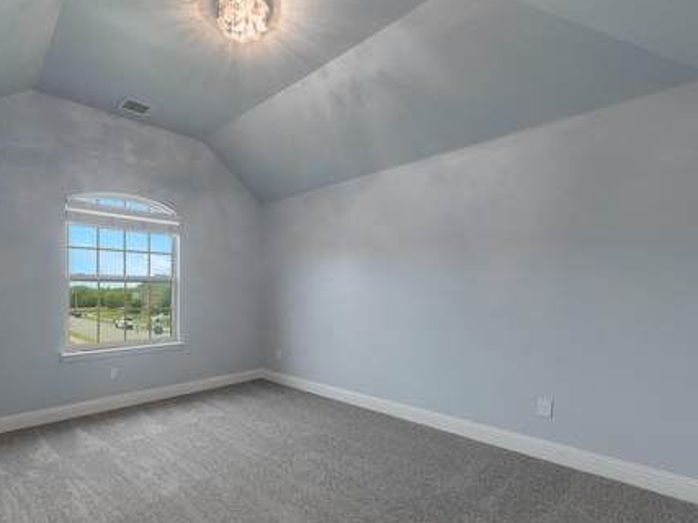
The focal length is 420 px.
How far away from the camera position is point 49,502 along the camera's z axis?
2014 mm

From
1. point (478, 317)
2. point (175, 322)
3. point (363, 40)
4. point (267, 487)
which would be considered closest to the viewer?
point (267, 487)

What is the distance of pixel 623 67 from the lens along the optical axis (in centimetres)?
272

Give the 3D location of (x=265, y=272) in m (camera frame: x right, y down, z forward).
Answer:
(-1.09, 0.15, 5.15)

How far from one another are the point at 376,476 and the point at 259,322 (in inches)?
112

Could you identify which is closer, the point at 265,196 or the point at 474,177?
the point at 474,177

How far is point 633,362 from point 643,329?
0.21 metres

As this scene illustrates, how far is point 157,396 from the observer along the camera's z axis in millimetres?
3967

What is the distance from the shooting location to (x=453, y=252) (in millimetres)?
3630

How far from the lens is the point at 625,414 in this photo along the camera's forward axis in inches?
113

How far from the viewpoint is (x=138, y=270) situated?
4036 millimetres

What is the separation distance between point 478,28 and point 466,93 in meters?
0.53

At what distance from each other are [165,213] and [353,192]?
1.99m

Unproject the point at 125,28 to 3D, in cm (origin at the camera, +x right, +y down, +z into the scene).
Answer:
(-144, -148, 255)

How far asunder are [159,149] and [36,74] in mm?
1248

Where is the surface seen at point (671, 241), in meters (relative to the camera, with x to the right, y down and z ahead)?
(1.82, -0.10, 2.79)

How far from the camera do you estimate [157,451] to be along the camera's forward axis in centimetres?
277

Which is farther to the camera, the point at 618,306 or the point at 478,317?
the point at 478,317

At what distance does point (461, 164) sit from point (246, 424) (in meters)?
2.81

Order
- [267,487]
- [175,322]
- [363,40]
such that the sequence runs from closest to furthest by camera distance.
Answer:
[267,487], [363,40], [175,322]

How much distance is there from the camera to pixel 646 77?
276 cm

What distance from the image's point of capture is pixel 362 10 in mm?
2583
